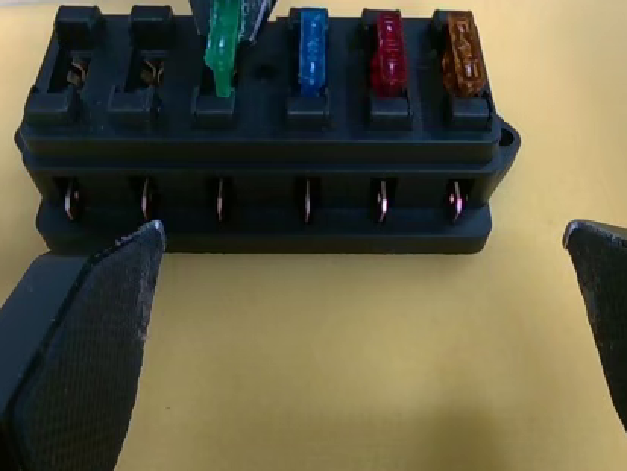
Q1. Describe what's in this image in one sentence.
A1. A black fuse box with green, blue, red and orange fuses in a row sits on a yellowish surface, with dark gripper fingers at the left and right edges.

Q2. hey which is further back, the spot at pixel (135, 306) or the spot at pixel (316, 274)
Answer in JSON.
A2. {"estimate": "spot at pixel (316, 274)"}

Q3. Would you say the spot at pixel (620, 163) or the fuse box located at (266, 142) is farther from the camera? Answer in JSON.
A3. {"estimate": "spot at pixel (620, 163)"}

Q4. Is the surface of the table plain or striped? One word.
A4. Plain

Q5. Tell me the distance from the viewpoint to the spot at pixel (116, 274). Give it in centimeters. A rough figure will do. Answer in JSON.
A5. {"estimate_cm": 8}

